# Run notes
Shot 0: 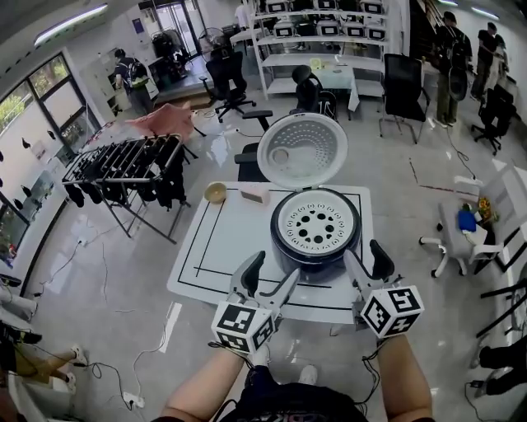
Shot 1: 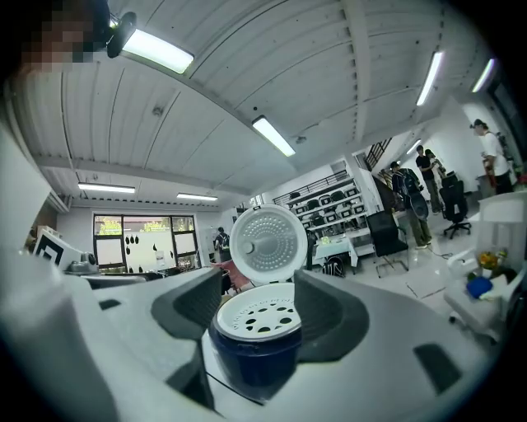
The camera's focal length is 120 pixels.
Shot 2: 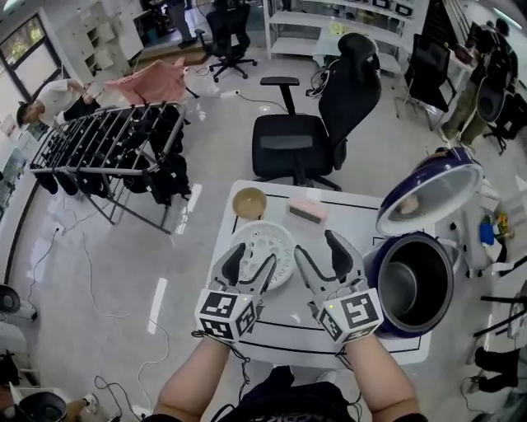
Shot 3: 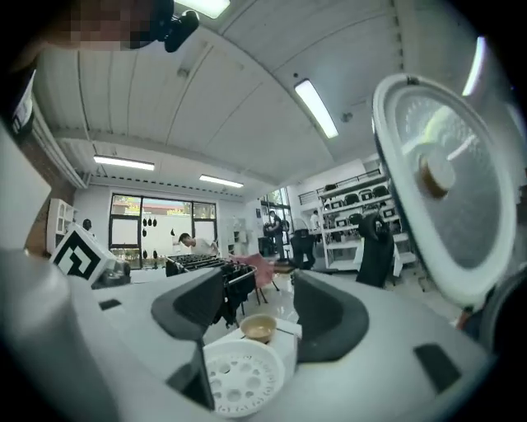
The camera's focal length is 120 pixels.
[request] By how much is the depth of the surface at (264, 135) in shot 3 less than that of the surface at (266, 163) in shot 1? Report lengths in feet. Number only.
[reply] 3.1
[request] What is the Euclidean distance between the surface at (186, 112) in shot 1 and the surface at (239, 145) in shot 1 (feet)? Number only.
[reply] 3.6
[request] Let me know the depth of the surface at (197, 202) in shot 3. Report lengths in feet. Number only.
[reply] 13.6
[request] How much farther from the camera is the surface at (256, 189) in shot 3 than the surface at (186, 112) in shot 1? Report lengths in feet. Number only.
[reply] 10.9
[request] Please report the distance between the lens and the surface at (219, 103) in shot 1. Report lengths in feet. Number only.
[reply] 3.9
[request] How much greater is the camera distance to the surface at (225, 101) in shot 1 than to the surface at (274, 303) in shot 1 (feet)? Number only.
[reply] 3.3
